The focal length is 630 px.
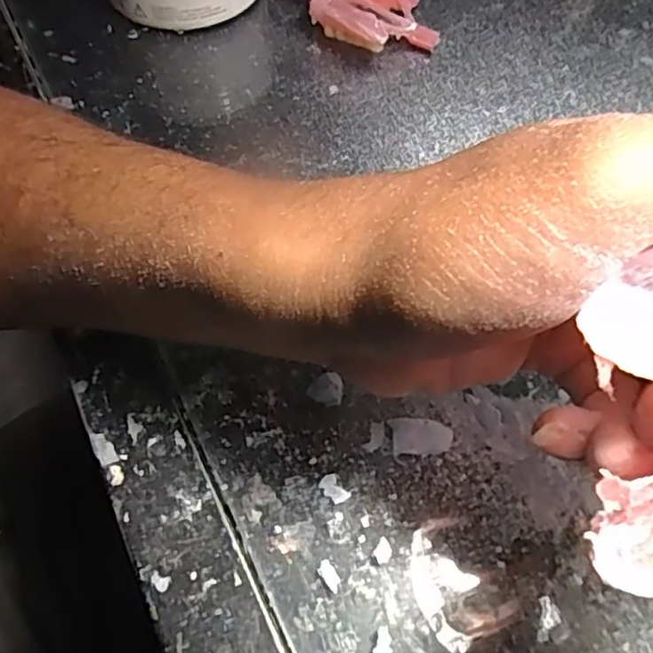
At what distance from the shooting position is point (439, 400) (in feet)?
0.773

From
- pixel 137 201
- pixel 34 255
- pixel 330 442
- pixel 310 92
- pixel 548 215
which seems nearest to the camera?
pixel 548 215

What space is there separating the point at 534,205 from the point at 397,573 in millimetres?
139

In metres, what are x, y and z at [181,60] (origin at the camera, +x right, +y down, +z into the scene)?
(-0.076, -0.139, 0.320)

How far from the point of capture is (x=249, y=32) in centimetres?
33.4

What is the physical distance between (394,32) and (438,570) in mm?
251

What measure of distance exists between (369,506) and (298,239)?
111mm

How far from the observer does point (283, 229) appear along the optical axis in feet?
0.483

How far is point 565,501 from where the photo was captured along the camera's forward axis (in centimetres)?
21.9

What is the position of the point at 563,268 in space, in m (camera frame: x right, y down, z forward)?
(0.043, -0.011, 0.114)

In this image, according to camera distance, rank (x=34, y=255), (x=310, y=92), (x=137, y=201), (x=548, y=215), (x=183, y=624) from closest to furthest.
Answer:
(x=548, y=215)
(x=137, y=201)
(x=34, y=255)
(x=183, y=624)
(x=310, y=92)

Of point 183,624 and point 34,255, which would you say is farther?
point 183,624

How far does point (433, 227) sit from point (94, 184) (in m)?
0.100

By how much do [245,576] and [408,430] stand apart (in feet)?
0.235

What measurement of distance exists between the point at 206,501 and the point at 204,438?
2.2 cm

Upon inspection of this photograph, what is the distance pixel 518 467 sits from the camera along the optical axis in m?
0.225

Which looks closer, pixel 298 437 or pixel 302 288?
pixel 302 288

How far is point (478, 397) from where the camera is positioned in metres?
0.235

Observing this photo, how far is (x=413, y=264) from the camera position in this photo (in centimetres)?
12.5

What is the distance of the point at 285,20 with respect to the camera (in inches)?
13.32

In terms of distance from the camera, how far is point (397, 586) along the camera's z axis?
0.208 m

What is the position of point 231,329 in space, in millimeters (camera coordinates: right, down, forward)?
(-25, 0, 168)

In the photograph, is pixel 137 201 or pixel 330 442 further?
pixel 330 442
